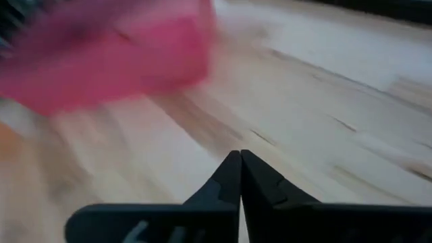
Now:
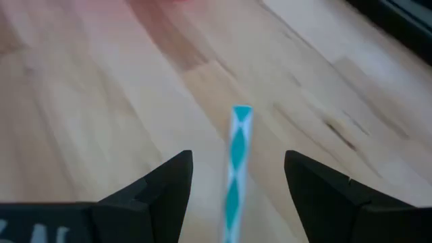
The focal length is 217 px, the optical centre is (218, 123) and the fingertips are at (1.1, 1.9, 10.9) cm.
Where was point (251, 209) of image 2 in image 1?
out of view
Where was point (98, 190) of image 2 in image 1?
out of view
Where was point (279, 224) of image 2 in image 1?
out of view
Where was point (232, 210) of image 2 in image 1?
out of view
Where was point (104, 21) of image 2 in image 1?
[140, 124]
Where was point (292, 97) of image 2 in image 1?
[351, 149]
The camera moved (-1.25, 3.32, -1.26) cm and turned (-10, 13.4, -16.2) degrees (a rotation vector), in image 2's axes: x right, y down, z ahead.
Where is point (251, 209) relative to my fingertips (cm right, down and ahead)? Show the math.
Match in image 1: out of view, so can't triangulate
Depth by eye: about 14.2 cm
Right of the camera = (x - centre x) * depth / focal length = (251 - 218) * 14.2 / 217 = 2.2 cm
Down from the camera = (y - centre y) * depth / focal length = (209 - 123) * 14.2 / 217 = 5.6 cm
From the fingertips = (right, down, depth) - fingertips = (2.2, 5.6, 14.2) - (1.1, 1.9, 10.9) = (1.1, 3.7, 3.3) cm
Between the fingers? no
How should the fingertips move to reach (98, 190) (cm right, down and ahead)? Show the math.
Match in image 1: out of view, so can't triangulate
Depth by eye: about 13.4 cm
Right of the camera = (x - centre x) * depth / focal length = (98 - 218) * 13.4 / 217 = -7.4 cm
Down from the camera = (y - centre y) * depth / focal length = (190 - 123) * 13.4 / 217 = 4.1 cm
From the fingertips = (right, down, depth) - fingertips = (-7.4, 4.1, 13.4) - (1.1, 1.9, 10.9) = (-8.5, 2.2, 2.5) cm
Between the fingers? no
